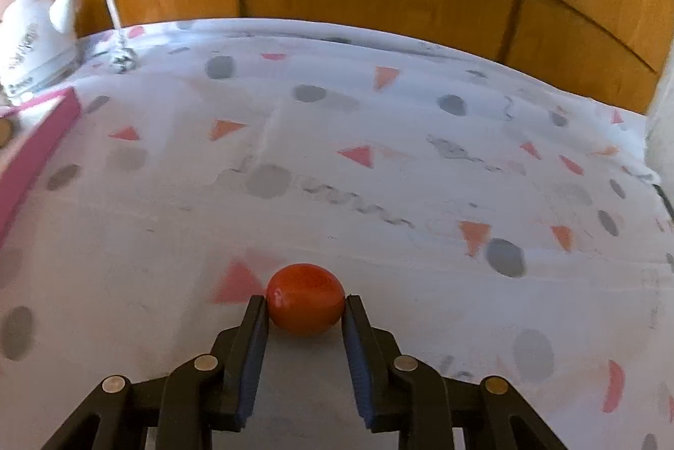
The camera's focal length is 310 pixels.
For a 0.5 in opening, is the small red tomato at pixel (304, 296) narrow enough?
Nope.

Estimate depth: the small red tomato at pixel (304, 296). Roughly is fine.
~4 in.

